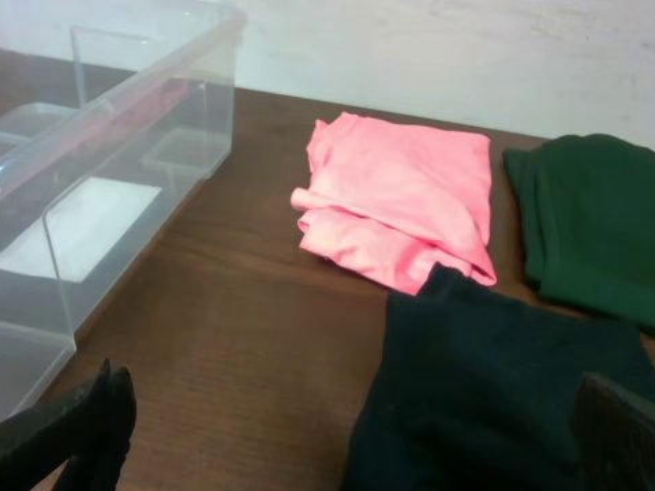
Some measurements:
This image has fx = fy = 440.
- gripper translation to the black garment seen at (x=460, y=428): 5.4cm right, 10.6cm down and 9.2cm forward
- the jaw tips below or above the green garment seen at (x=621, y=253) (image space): below
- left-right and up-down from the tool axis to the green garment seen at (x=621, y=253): 20.6cm right and 7.6cm down
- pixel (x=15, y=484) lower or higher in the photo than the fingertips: lower
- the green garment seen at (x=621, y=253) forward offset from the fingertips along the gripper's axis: 23.5cm
